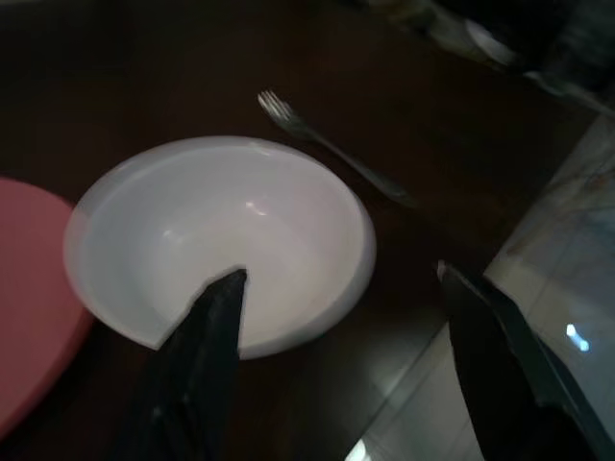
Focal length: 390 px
Q: What is the depth value of the point at (236,361)? Tell me briefly.
A: Close to 9.9 cm.
Q: Is the point at (509,401) in excess of 11 cm from the lens?
A: no
Q: How much distance lies between the point at (232,184) and the point at (407,368), point to point? Answer in a sentence.
A: I'd say 16.2 cm.
Q: how far apart the point at (236,361) and the point at (209,143)
Tell me briefly.
A: ~19.5 cm
Q: Has the point at (299,291) got more than 10 cm of space between it and the camera?
A: yes
Q: Depth of the point at (407,368) from the viewer? Answer in a sentence.
A: The depth is 22.6 cm.
Q: please estimate depth for the point at (209,143)
Tell me briefly.
A: Roughly 26.4 cm from the viewpoint.
Q: Where along the depth axis is the point at (232,184), counting from the camera? Tell me briefly.
A: Maybe 27.0 cm.
